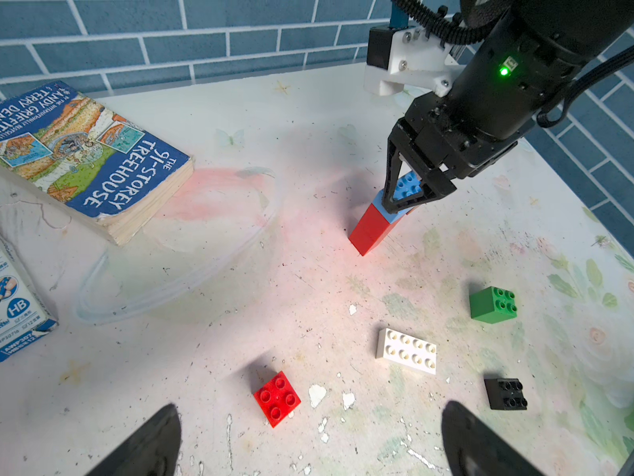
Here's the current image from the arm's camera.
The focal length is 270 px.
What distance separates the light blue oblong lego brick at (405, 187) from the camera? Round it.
About 26 centimetres.
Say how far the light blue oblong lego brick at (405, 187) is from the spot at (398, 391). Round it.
The distance is about 21 centimetres.
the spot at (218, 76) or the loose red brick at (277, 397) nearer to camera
That would be the loose red brick at (277, 397).
